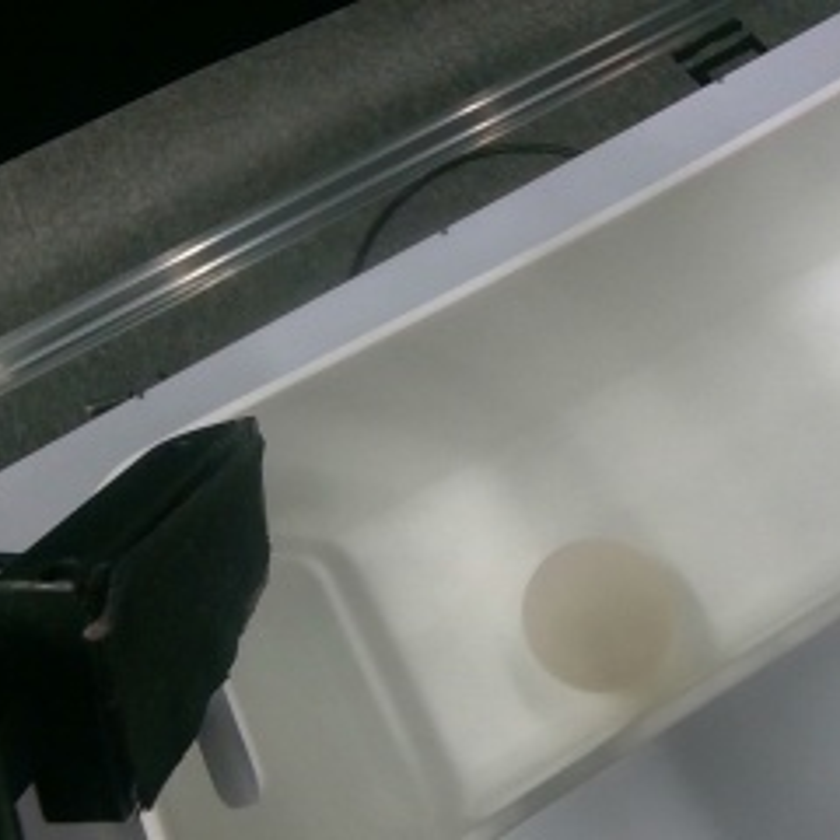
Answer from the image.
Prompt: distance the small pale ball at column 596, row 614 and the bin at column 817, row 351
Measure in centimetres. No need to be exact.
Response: 11

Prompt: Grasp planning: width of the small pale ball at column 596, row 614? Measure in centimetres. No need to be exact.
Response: 4

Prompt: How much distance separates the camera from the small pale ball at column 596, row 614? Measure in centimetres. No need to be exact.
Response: 23

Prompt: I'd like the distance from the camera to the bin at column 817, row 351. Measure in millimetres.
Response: 248

